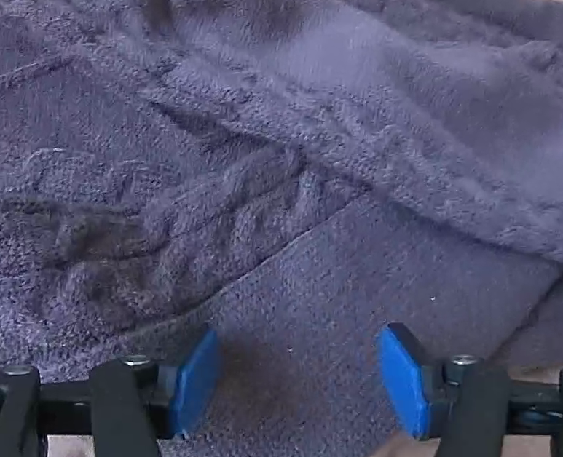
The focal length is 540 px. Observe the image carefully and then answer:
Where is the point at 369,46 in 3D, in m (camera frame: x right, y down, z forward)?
(0.042, -0.088, 0.251)

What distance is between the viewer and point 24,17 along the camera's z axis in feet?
0.611

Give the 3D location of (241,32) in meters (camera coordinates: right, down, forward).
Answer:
(-0.018, -0.089, 0.237)

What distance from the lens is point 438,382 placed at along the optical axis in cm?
10.6

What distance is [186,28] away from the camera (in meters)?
0.230

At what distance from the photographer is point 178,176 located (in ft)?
0.665

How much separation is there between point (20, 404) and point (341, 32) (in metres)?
0.224

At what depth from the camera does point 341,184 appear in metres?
0.226

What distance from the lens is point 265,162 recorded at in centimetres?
21.8

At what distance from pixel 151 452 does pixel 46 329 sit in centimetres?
8.7

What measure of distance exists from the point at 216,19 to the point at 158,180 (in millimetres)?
86

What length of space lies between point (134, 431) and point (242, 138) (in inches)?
6.20

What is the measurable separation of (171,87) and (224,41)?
4.5 centimetres

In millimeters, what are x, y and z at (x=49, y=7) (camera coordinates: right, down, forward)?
(-92, -87, 190)

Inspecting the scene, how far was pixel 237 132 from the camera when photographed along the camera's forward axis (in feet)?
0.716

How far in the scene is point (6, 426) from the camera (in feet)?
0.244

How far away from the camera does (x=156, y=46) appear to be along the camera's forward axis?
0.214 metres

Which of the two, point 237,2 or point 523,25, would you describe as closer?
point 237,2

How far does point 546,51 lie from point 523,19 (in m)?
0.036
